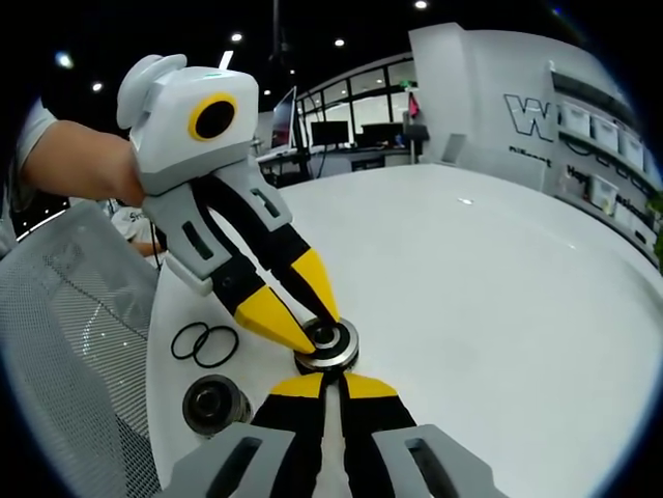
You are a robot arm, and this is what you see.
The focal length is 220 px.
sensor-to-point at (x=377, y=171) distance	76.8 centimeters
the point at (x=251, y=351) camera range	14.6 centimeters
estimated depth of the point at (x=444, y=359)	12.4 centimeters
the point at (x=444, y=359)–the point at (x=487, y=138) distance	247.4 centimeters
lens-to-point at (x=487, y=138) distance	155.5 centimeters
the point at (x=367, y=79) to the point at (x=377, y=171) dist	378.1 centimeters
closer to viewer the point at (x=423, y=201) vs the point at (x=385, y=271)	the point at (x=385, y=271)
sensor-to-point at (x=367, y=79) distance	294.6 centimeters
